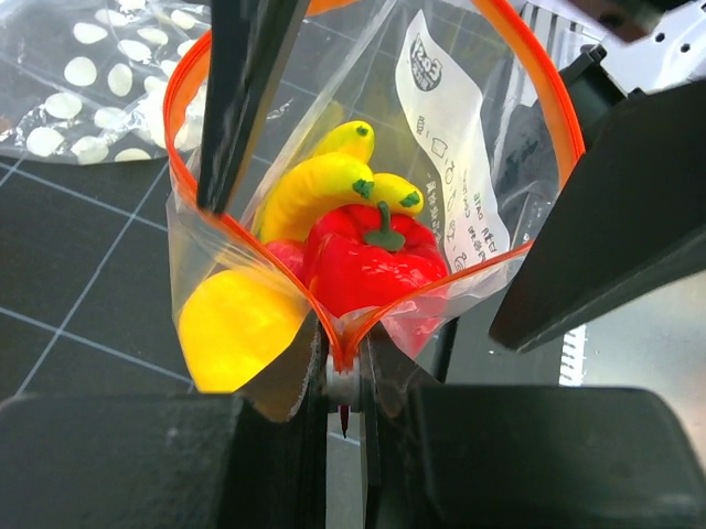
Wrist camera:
The range from the camera to the spot at pixel <107, 121> is 15.4 inches.
The distance from the camera to the spot at pixel <592, 336> minus the distance to the spot at pixel <158, 308> comes out to 2.9 inches.
The camera is separated from the spot at pixel <666, 147> by 3.7 inches.
Ranking the spot at pixel <139, 381> and the spot at pixel <617, 351> by depth, the farther comes out as the spot at pixel <617, 351>.
In camera coordinates, the spot at pixel <548, 376> has a depth of 15.5 inches.
